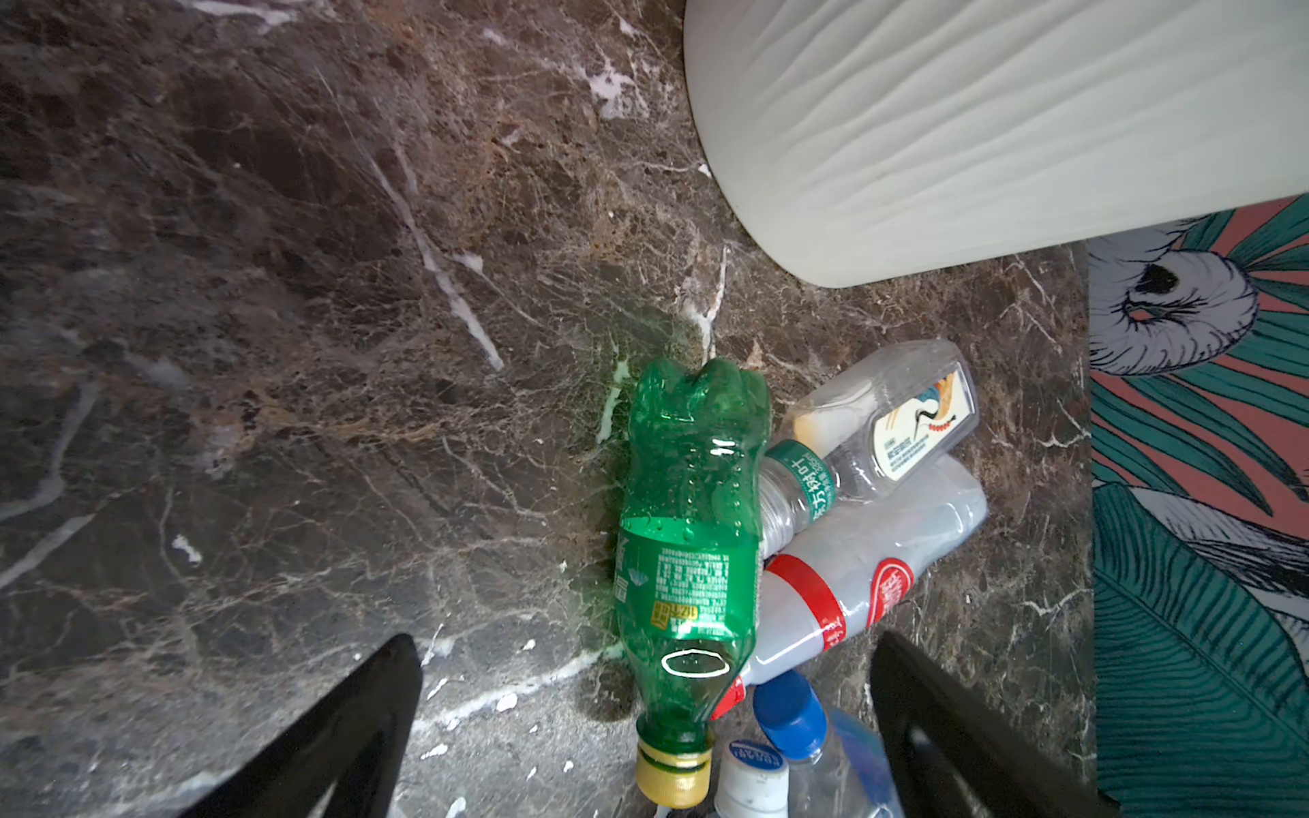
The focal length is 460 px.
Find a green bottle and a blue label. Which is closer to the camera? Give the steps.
Green bottle: pixel (702, 418), depth: about 18.1 cm
Blue label: pixel (752, 754), depth: about 21.1 cm
Compare the depths: 18.1 < 21.1
Closer to the camera: green bottle
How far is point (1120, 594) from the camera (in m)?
0.58
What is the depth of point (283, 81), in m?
0.16
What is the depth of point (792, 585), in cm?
22.9
